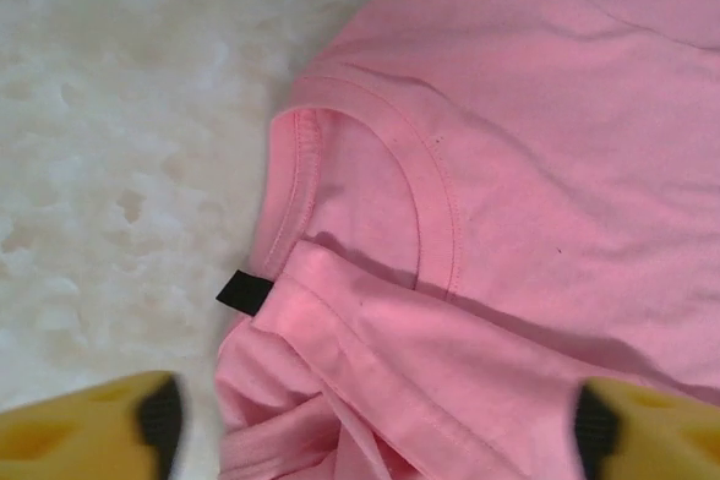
sideways offset of the neckline from fingertips (millimetres): 28 right
tool tip to the black tag (millimetres): 122
forward gap from fingertips along the gripper's axis to the neckline (millimetres): 141
